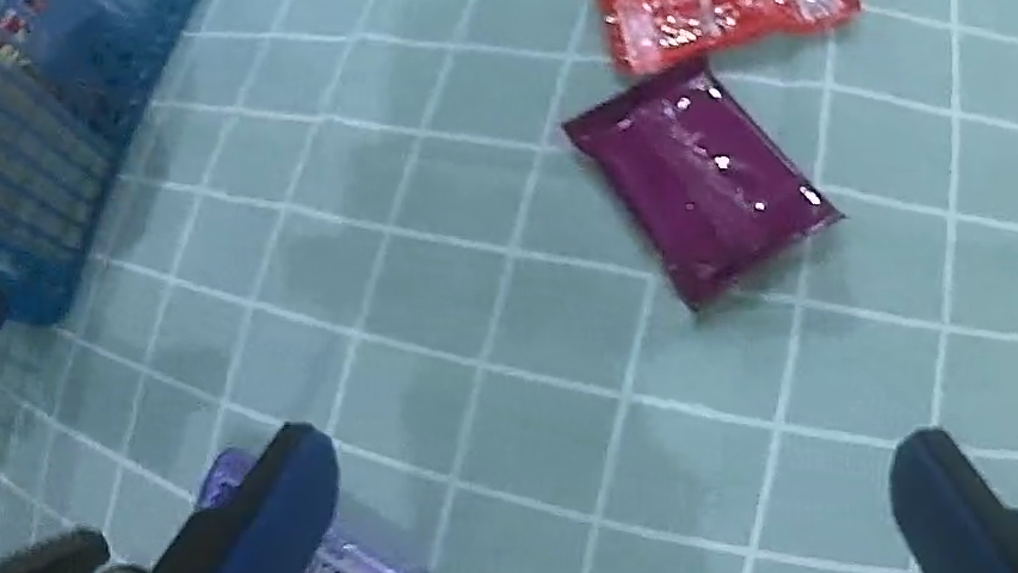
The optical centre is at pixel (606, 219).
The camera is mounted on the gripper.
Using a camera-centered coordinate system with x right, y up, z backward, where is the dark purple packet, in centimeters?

(2.7, 1.8, -22.9)

